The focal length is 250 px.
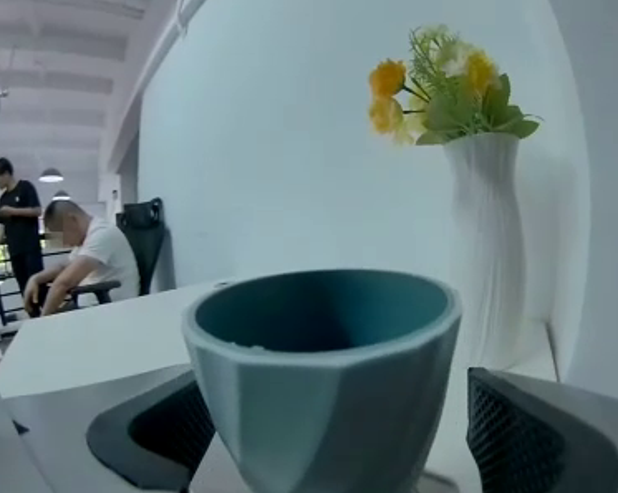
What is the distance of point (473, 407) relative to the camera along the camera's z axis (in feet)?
0.21

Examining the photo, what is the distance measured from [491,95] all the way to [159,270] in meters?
1.71

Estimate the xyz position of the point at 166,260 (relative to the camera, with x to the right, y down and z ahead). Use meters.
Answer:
(-0.812, 0.083, 1.349)

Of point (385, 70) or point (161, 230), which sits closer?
point (385, 70)

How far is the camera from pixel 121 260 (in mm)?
1078

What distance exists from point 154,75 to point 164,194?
1.01 meters

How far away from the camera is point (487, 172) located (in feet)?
0.61

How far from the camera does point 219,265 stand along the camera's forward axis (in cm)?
88.2

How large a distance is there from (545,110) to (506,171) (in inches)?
6.86

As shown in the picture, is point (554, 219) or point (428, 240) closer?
point (554, 219)

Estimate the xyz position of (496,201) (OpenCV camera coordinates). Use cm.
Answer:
(16.5, -4.0, 18.4)

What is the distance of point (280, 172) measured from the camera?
1.976 ft

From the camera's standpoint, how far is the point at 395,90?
0.19 m

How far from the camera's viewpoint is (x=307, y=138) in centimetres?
52.9

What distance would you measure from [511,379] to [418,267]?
0.35 meters

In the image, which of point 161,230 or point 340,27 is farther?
point 161,230

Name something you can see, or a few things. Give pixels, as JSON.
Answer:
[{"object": "cup", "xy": [323, 392]}]

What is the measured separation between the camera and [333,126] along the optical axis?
47.5cm
